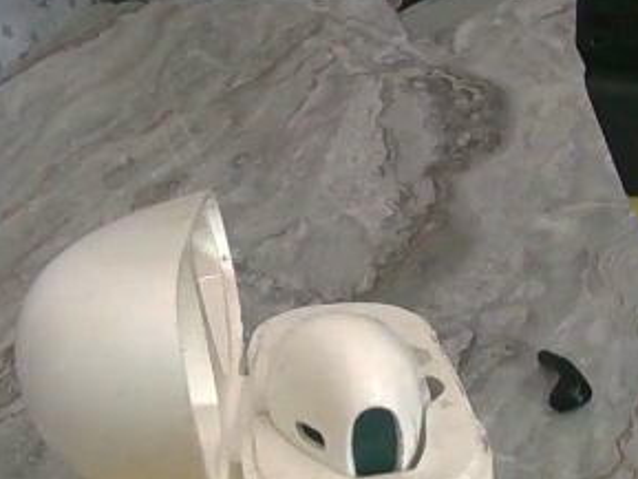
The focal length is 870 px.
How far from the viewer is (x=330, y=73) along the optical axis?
57.5cm

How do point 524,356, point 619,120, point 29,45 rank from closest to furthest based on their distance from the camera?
point 619,120
point 524,356
point 29,45

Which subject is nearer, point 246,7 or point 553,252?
point 553,252

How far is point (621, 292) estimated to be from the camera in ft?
1.186

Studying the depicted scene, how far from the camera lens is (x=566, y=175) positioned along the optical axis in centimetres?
43.3

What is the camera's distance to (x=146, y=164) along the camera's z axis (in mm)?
539

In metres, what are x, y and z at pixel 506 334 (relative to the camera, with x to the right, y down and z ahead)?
(0.079, 0.040, 0.359)

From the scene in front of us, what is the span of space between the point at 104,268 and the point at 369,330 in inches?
0.87

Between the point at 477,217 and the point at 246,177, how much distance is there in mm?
145

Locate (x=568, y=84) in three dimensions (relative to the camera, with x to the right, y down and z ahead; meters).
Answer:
(0.145, -0.090, 0.497)

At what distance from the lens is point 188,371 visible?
0.205 ft

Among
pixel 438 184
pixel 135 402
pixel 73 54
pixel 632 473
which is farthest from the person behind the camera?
pixel 73 54

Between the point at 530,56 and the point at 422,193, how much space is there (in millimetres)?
145

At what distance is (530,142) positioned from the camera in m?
0.461

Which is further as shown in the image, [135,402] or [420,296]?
[420,296]

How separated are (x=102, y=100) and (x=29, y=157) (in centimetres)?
7.2

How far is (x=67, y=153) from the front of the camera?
0.574 meters

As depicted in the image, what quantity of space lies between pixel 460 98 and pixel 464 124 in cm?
3.0

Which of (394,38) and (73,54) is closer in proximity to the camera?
(394,38)

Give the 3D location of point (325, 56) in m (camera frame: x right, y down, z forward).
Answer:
(0.005, -0.126, 0.597)

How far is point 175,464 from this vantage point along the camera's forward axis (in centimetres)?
6.5

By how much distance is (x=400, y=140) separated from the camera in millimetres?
492

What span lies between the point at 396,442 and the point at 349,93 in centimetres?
49.4
